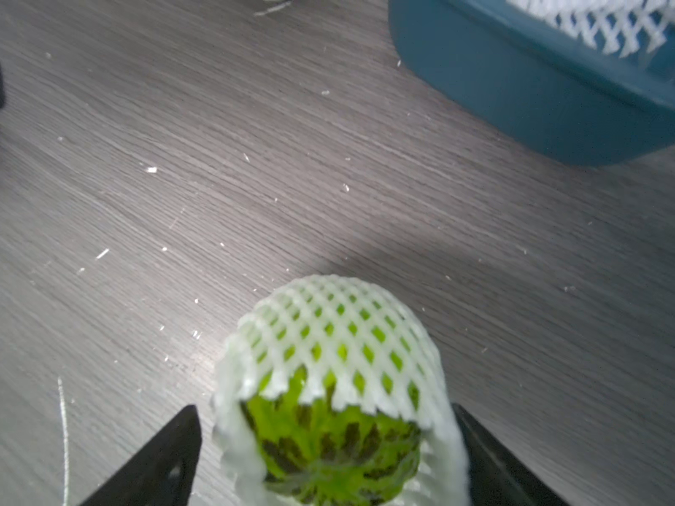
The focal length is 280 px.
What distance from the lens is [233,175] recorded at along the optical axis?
16.4 cm

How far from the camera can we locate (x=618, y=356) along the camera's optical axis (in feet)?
0.43

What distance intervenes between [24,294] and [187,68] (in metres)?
0.17

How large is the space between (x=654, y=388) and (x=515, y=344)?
2.24 inches

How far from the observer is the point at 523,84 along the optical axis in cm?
9.8

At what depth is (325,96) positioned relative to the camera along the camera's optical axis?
16.1 centimetres

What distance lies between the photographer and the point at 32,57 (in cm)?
19.2

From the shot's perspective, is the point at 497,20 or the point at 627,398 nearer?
the point at 497,20

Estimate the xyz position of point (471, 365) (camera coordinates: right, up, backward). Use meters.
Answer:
(0.065, -0.051, -0.139)

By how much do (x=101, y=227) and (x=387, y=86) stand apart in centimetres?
19.0

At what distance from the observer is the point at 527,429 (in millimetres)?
134

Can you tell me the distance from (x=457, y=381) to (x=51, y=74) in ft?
1.03

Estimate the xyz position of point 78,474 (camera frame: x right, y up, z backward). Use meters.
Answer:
(-0.153, -0.122, -0.160)

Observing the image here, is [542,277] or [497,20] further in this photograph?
[542,277]

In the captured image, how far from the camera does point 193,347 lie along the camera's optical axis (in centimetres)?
15.8

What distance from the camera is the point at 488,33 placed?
8.9 cm

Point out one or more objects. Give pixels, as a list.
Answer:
- custard apple (330,442)
- foam net (330,324)
